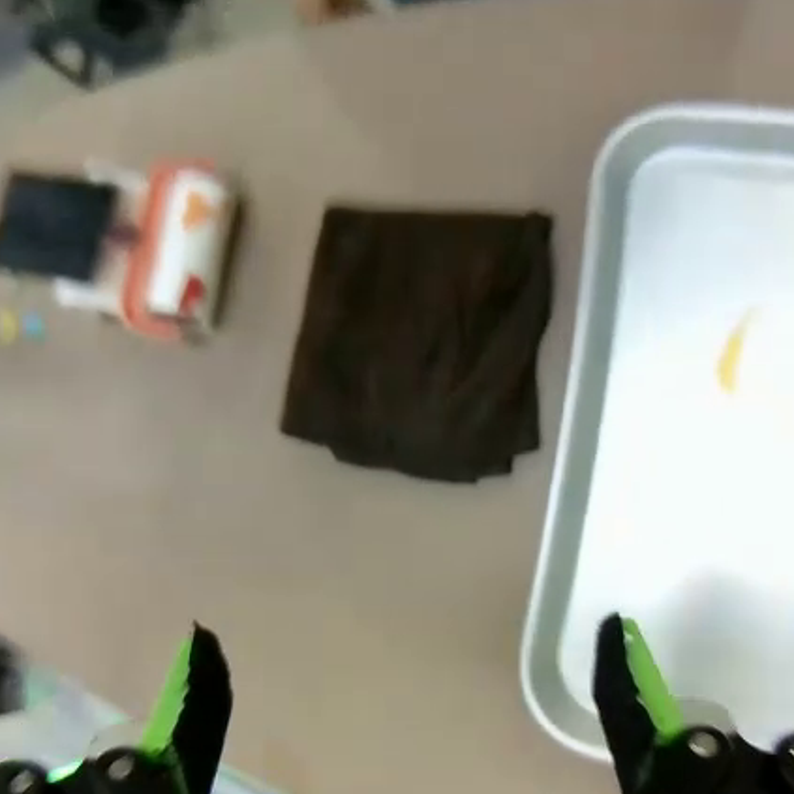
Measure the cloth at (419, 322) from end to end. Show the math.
True size ≈ 16.5 cm
Edges: (407, 474), (428, 212)
Size in the image = √((428 - 407)² + (474 - 212)²) = 263 px
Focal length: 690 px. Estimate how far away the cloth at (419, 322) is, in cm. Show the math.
Distance from the camera = focal length × true size / size in the image = 690 × 16.5 / 263 = 43.3 cm
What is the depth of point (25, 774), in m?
0.08
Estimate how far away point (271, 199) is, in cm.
49.2
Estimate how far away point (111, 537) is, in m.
0.54
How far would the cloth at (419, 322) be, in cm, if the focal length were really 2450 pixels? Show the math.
Distance from the camera = focal length × true size / size in the image = 2450 × 16.5 / 263 = 153.7 cm
